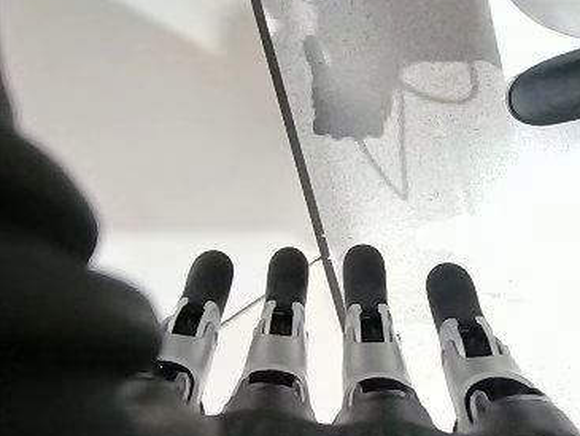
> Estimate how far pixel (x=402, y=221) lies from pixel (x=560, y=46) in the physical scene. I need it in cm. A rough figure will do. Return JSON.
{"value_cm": 24}
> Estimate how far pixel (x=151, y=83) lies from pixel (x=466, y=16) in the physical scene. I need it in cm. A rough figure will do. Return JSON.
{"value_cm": 37}
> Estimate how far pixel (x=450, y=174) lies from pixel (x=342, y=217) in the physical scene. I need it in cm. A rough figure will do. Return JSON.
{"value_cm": 14}
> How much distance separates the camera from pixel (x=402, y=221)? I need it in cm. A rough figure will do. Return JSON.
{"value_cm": 58}
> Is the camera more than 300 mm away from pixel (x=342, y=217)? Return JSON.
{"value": true}
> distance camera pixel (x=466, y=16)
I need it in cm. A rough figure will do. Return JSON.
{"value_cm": 54}
